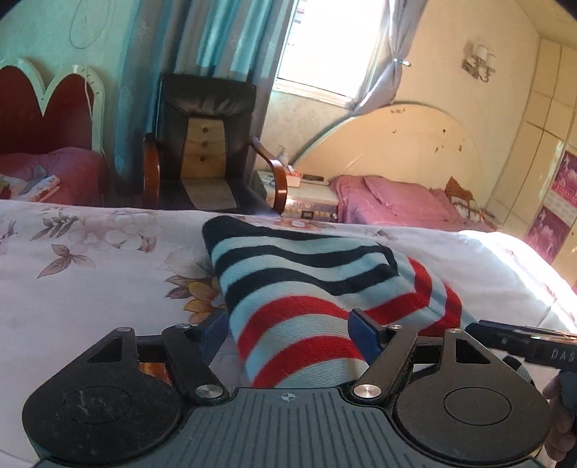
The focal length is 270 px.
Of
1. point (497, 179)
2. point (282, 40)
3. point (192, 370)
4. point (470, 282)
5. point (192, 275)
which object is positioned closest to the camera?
point (192, 370)

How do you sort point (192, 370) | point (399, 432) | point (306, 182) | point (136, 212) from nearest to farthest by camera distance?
point (399, 432)
point (192, 370)
point (136, 212)
point (306, 182)

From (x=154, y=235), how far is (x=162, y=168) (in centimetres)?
93.9

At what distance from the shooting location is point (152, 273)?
228mm

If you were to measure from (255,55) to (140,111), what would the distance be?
630 mm

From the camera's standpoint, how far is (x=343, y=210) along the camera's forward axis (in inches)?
58.07

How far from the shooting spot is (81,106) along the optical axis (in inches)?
36.63

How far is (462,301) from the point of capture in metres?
0.323

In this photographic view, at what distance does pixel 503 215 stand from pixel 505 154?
25.11 inches

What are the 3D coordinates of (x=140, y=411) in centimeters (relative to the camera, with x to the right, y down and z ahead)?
(-3.7, 4.0, 5.0)

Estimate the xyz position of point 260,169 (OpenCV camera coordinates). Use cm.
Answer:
(-15.9, -44.7, 145.2)

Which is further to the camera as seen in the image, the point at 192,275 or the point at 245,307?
the point at 192,275

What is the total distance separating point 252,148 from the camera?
1286 millimetres

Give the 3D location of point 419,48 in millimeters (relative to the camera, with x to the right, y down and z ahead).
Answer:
(824, -1271, 1191)

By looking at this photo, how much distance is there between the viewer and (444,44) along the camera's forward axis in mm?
1182

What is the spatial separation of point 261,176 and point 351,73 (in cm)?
84.2

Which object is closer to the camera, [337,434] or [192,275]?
[337,434]

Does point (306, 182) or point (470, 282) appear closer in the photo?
point (470, 282)

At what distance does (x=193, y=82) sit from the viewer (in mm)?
963

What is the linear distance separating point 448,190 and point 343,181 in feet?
3.435

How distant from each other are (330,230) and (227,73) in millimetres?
1137

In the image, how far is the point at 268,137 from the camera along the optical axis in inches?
57.79

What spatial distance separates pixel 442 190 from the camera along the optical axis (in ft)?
6.323
